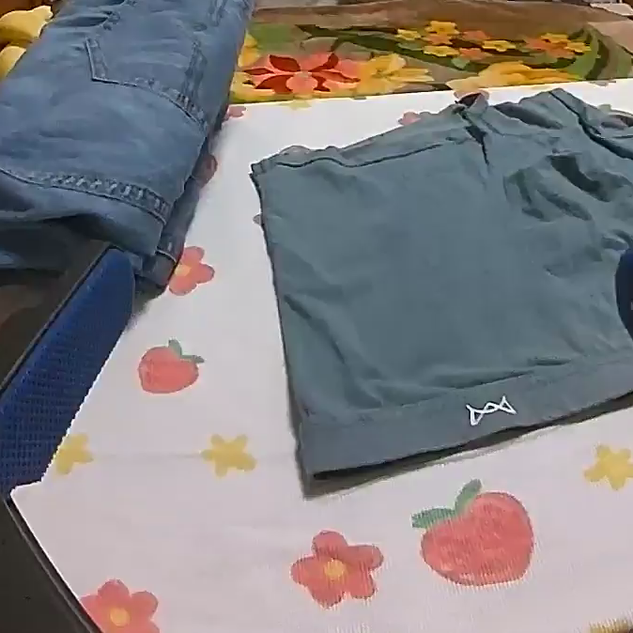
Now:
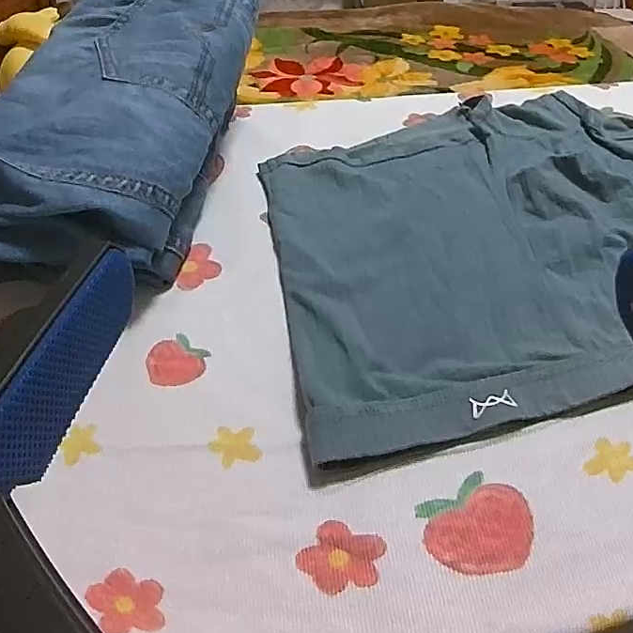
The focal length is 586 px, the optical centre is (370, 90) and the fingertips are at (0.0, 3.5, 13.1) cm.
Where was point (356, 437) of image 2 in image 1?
[352, 445]
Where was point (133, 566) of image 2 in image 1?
[127, 578]
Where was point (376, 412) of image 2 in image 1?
[372, 420]
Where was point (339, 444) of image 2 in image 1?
[335, 453]
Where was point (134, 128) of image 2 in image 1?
[124, 130]
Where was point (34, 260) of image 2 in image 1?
[24, 265]
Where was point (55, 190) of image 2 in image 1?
[44, 194]
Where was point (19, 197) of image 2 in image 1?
[7, 202]
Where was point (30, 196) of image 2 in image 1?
[19, 201]
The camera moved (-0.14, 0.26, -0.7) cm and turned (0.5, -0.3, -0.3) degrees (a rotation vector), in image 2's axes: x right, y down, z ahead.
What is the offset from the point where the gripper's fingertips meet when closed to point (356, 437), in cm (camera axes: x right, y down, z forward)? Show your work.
In image 1: (352, 445)
Lens distortion: too large to triangulate
Depth by eye ≈ 22.1 cm
Right of the camera ≈ -0.6 cm
Down from the camera ≈ 15.0 cm
Offset = (right, down, depth) − fingertips = (-0.6, 15.0, 22.1) − (0.0, 3.5, 13.1) = (-0.6, 11.5, 9.0) cm
Would the fingertips close on that exact spot? no
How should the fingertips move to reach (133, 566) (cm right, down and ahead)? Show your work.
In image 1: (127, 578)
Lens distortion: too large to triangulate
Depth by eye ≈ 16.0 cm
Right of the camera ≈ -9.5 cm
Down from the camera ≈ 19.0 cm
Offset = (right, down, depth) − fingertips = (-9.5, 19.0, 16.0) − (0.0, 3.5, 13.1) = (-9.5, 15.5, 2.9) cm
Would the fingertips close on that exact spot? no
